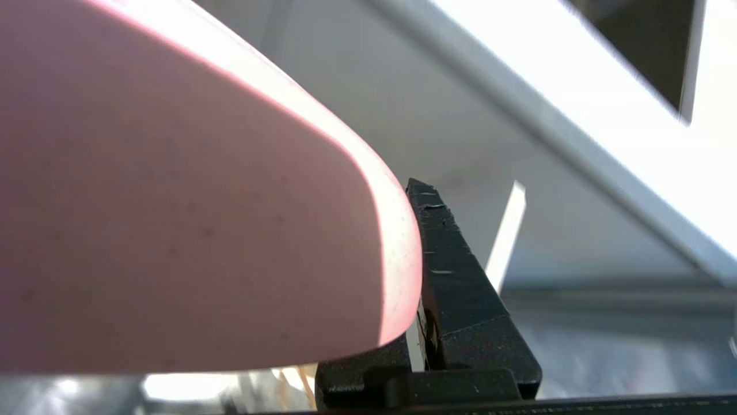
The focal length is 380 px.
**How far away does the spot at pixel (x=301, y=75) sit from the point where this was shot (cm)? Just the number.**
49.9

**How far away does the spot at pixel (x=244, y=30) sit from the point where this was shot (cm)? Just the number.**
47.0

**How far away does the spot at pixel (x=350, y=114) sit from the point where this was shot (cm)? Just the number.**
52.6

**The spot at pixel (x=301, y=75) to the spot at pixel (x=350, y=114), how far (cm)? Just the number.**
8.3

